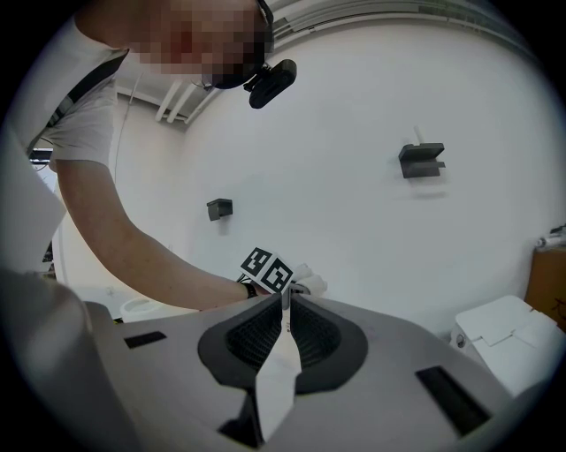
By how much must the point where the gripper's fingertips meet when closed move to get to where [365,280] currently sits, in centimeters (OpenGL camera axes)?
(36.1, -18.1, -40.3)

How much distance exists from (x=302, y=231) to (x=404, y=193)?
0.50m

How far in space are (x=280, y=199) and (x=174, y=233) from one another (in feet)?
5.87

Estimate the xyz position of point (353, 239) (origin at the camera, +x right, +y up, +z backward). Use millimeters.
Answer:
(298, -55, -543)

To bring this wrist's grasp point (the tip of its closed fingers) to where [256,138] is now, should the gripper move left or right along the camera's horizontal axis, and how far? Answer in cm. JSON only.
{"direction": "left", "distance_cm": 18.8}

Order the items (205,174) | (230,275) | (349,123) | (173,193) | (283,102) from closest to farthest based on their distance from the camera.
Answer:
1. (349,123)
2. (283,102)
3. (230,275)
4. (205,174)
5. (173,193)

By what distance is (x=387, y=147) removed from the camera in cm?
45.2

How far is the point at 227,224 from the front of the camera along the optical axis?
37.80 inches

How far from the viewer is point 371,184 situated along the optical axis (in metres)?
0.50

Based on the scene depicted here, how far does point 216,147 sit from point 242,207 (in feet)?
2.47

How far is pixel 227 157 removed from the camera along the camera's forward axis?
976mm

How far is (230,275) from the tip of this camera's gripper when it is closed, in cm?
100.2

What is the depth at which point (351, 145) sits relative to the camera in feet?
1.75

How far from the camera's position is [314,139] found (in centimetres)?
62.4

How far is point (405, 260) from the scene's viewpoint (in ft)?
1.40

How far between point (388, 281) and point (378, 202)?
338 millimetres

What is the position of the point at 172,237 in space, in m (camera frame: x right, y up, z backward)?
(-1.554, -0.150, -1.512)

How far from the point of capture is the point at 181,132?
61.76 inches

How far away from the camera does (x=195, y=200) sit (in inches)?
49.21

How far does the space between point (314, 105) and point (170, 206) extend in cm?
202.3

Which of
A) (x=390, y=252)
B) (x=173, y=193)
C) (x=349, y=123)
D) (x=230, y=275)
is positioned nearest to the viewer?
(x=390, y=252)

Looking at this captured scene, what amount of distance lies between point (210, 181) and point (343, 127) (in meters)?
1.12

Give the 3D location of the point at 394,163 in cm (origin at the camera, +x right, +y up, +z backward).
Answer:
(47.2, 27.3, -44.4)

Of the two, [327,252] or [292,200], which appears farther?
[292,200]

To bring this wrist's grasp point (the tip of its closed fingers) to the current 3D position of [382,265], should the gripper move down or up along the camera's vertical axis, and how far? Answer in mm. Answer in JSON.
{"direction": "down", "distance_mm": 108}

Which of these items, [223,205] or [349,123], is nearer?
[349,123]

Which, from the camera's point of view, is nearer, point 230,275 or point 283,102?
point 283,102
